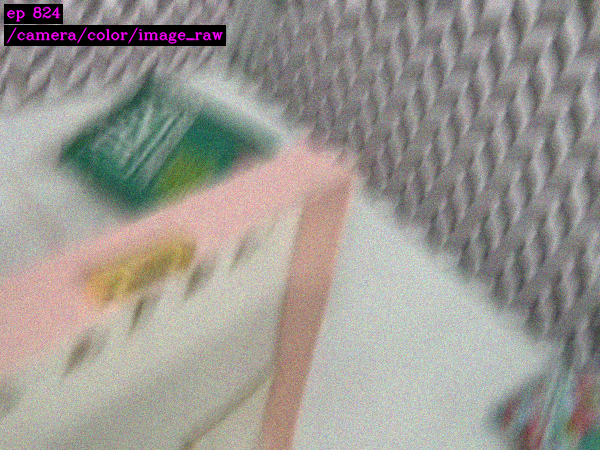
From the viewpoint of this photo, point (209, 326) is 26.3 centimeters away.
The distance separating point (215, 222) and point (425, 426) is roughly 37.1 centimeters.
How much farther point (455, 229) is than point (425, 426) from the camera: 22.5 centimeters.
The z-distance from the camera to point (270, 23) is 80.5 centimeters.
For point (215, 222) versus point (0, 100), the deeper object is point (0, 100).
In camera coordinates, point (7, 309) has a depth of 15.5 centimeters.
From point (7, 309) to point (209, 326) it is 11.7 centimeters.
